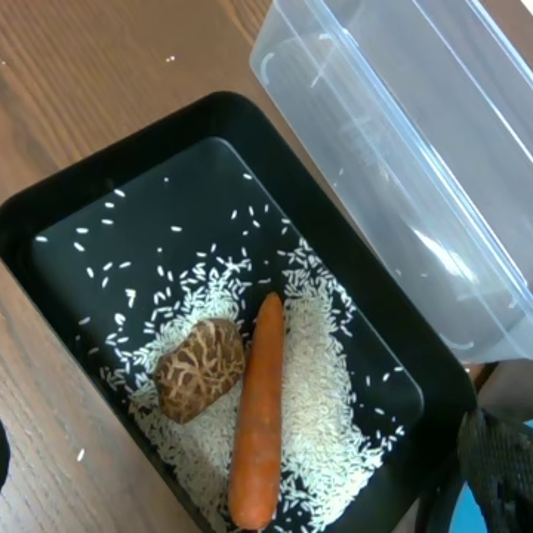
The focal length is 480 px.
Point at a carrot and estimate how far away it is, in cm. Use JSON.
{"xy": [256, 450], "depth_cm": 26.6}
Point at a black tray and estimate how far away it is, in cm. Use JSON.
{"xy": [213, 142], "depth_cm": 34.8}
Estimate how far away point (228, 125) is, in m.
0.34
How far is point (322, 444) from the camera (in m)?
0.30
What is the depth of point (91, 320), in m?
0.29
